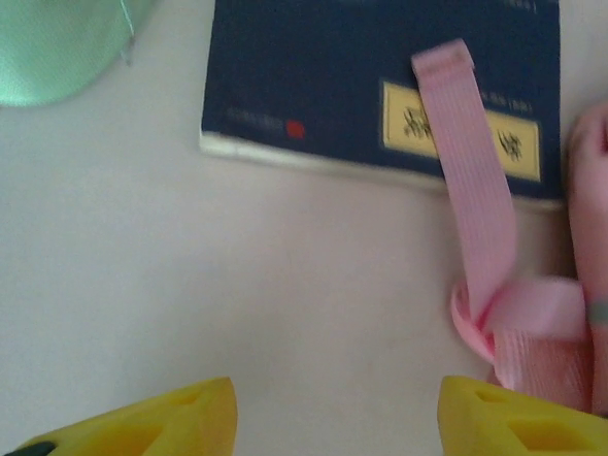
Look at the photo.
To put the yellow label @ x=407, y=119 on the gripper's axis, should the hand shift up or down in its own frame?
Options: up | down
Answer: up
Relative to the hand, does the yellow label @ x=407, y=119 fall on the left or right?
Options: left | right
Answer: right
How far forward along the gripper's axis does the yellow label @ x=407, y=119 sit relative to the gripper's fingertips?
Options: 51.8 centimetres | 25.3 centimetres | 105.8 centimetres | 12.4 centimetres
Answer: 12.4 centimetres
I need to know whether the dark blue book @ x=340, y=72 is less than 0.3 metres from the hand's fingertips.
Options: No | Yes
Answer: Yes
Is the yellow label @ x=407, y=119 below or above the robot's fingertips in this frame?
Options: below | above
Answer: above
